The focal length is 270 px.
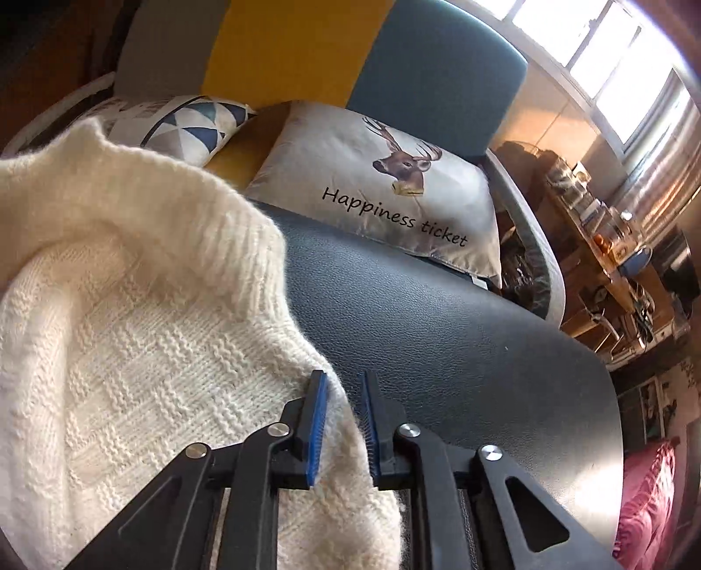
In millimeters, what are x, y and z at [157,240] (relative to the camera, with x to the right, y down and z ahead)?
(-92, -33, 106)

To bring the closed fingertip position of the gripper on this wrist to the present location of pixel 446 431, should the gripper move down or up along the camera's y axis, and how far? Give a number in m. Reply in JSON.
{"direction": "down", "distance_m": 0.042}

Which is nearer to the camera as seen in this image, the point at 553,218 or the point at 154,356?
the point at 154,356

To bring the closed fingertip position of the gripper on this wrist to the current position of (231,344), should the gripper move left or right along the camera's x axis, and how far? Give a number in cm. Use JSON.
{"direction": "left", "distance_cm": 5.2}

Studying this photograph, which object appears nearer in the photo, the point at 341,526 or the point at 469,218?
the point at 341,526

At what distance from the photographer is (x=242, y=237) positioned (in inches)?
4.66

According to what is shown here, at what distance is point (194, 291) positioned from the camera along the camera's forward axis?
0.379ft

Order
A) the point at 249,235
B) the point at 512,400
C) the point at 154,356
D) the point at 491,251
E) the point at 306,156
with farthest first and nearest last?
the point at 491,251, the point at 306,156, the point at 512,400, the point at 249,235, the point at 154,356

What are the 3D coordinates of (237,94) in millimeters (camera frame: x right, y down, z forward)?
(-268, -529, 476)

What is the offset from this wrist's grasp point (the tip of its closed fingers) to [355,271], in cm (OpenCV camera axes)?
(0.6, -6.1, 5.8)

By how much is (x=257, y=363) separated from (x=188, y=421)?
0.041m

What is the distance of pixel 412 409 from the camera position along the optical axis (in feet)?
0.488

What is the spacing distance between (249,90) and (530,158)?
3.355ft

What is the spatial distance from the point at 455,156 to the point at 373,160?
0.249 meters

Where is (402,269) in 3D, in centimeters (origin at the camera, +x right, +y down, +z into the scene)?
(4.5, -2.9, 20.5)

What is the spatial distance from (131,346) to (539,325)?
0.352 m

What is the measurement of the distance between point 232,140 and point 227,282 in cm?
57.2

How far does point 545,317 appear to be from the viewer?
0.347 metres

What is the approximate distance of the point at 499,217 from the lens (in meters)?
0.533

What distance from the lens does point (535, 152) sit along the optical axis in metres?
0.748

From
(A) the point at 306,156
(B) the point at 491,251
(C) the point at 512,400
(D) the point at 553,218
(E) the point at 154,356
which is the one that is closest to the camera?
(E) the point at 154,356

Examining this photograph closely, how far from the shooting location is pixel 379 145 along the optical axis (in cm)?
44.1

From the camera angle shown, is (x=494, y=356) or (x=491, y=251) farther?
(x=491, y=251)

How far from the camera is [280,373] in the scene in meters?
0.114

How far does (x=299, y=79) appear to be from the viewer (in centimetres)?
45.9

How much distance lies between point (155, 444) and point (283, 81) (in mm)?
706

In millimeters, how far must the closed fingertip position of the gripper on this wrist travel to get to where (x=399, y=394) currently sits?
41
